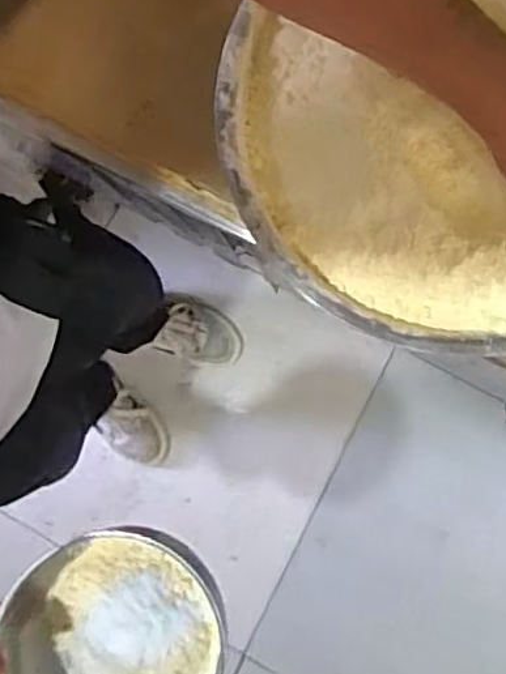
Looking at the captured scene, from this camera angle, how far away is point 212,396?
145.2 cm

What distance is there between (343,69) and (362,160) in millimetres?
66

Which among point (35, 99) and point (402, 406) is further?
point (402, 406)

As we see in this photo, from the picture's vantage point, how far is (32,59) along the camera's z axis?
2.189ft

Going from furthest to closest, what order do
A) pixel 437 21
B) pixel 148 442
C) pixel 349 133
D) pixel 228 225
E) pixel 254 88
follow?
pixel 148 442 > pixel 228 225 > pixel 254 88 > pixel 349 133 > pixel 437 21

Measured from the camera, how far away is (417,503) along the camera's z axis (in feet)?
4.76

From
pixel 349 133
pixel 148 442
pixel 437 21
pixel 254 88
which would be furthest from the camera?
pixel 148 442

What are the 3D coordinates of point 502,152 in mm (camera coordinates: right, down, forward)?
(135, -99, 383)

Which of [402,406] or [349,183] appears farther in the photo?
[402,406]

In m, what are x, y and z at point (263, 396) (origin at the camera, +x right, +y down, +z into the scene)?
(0.022, 0.108, 1.461)

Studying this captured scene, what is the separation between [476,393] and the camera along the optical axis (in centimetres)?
144.4

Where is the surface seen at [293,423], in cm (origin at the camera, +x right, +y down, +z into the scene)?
(8.0, 15.9, 145.9)

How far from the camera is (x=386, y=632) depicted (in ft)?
4.76

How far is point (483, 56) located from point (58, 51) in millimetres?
457

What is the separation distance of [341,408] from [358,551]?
261 mm

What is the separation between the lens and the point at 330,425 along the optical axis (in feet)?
4.78

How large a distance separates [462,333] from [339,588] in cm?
102.9

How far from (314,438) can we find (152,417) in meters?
0.31

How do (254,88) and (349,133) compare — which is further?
(254,88)

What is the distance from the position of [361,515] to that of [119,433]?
0.47 m

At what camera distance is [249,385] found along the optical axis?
4.797ft

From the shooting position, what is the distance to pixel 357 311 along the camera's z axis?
0.54 meters

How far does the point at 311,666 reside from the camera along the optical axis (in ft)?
4.76
